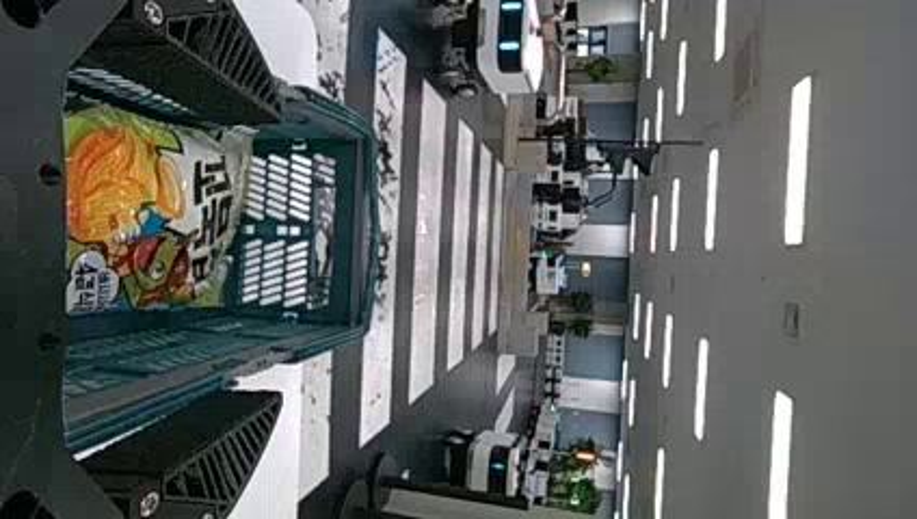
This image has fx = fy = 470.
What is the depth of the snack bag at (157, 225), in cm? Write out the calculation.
Real size ≈ 14.2 cm
Opposite edges: (157, 122), (157, 308)
Apparent size = 308 - 122 = 186 px
Depth = focal length · real size / apparent size = 470 · 14.2 / 186 = 35.9 cm
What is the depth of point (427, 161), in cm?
331.1
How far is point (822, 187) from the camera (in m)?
3.182
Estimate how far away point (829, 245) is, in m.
3.056
